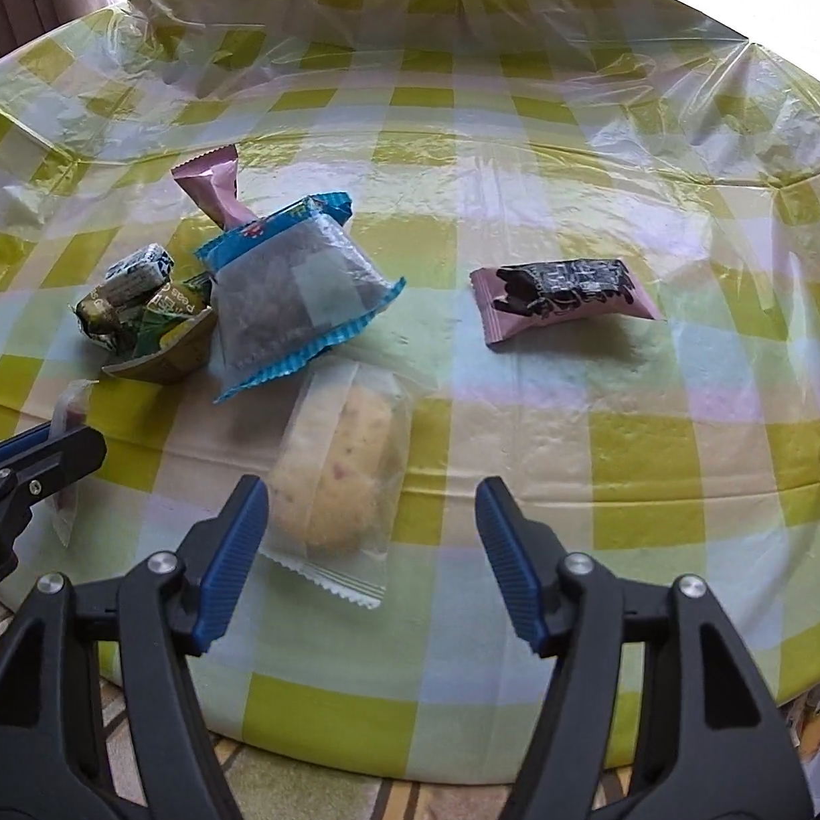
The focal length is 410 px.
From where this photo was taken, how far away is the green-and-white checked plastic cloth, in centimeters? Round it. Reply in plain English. The camera is separated from the green-and-white checked plastic cloth by 28 cm.
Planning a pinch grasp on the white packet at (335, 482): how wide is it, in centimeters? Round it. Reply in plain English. The white packet at (335, 482) measures 4 cm across.
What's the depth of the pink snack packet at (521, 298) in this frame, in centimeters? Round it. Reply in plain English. The pink snack packet at (521, 298) is at a depth of 16 cm.
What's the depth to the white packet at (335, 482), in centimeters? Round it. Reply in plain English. The white packet at (335, 482) appears at a camera distance of 12 cm.
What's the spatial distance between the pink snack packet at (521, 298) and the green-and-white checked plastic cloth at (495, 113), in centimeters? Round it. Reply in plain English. The distance of the pink snack packet at (521, 298) from the green-and-white checked plastic cloth at (495, 113) is about 23 cm.
